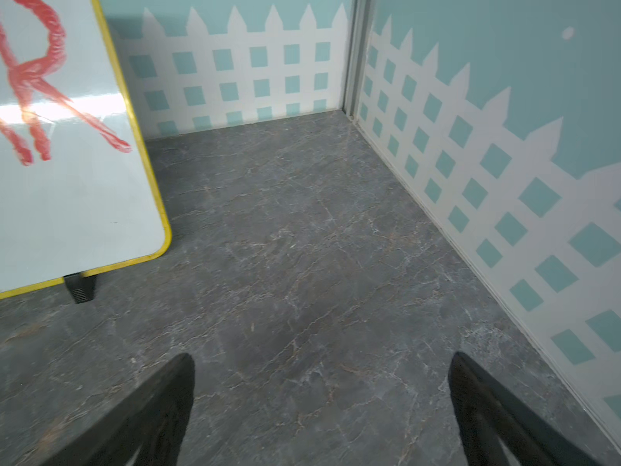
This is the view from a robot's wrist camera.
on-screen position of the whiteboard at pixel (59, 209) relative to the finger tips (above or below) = above
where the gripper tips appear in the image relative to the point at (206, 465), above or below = above
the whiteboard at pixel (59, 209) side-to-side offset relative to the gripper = left by 252 mm
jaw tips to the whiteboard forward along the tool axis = 164 mm
